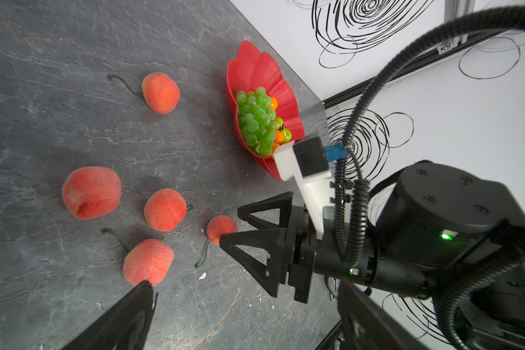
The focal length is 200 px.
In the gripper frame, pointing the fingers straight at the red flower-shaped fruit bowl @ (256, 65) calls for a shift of 2.6 cm right and 9.3 cm up.
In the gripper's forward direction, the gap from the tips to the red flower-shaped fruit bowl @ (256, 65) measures 39.5 cm.
